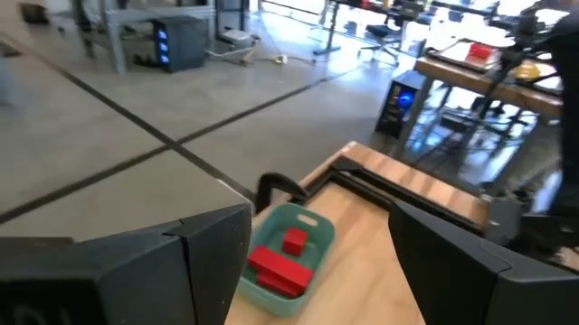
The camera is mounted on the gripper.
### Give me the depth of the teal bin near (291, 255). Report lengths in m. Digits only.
0.46

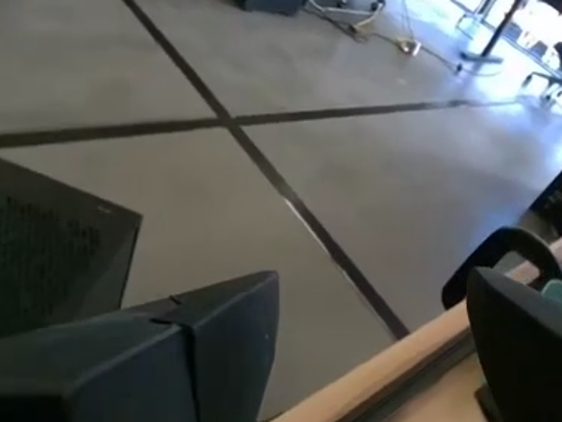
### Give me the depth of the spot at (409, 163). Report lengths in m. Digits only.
2.47

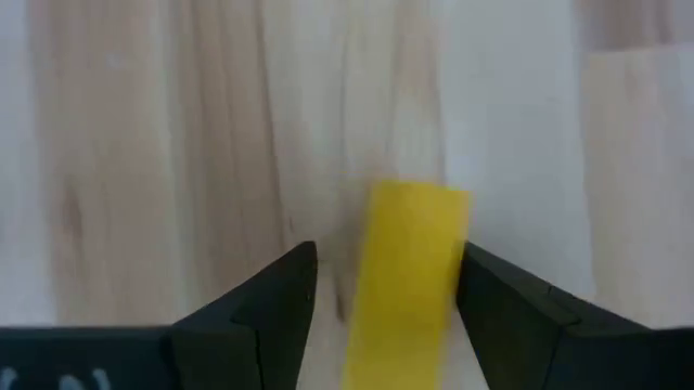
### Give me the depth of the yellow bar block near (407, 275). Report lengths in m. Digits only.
0.10

